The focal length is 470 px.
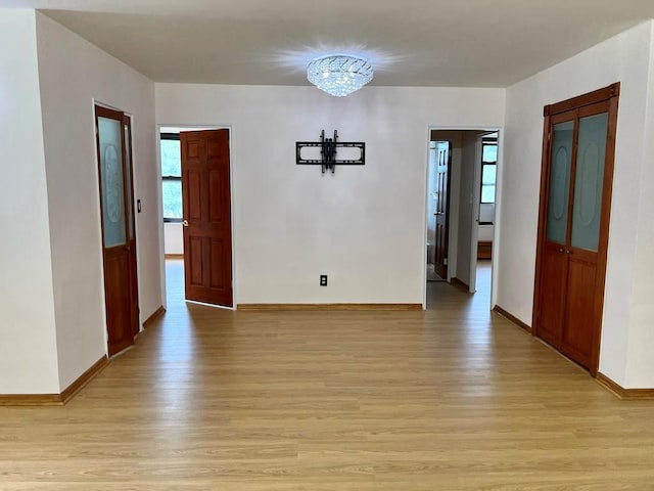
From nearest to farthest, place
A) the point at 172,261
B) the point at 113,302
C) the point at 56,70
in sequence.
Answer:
the point at 56,70, the point at 113,302, the point at 172,261

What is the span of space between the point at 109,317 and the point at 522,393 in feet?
10.3

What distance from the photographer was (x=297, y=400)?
3092 millimetres

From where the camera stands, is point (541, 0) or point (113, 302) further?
point (113, 302)

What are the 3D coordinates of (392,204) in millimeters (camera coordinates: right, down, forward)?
(726, -456, 5191)

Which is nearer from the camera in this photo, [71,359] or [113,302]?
[71,359]

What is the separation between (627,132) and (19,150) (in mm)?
3828

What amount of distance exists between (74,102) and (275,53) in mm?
1506

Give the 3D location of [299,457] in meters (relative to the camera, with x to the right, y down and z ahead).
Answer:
(-0.14, 1.10, 2.45)

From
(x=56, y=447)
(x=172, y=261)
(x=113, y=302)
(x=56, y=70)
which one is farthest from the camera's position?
(x=172, y=261)

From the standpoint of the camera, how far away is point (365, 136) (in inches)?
201

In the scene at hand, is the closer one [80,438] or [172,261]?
[80,438]

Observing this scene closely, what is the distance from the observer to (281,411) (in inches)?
116

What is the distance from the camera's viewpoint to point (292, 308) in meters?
5.27

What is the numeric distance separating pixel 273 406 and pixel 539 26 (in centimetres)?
296

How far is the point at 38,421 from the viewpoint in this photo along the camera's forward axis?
278 cm

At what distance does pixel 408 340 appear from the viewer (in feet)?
14.1

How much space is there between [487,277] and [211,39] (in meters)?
5.42

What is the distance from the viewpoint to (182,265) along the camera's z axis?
8.17 metres

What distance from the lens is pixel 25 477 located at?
227cm

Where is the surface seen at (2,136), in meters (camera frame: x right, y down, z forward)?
(-1.93, -0.65, 2.80)

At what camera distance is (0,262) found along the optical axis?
291 centimetres

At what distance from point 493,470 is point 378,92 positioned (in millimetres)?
3830
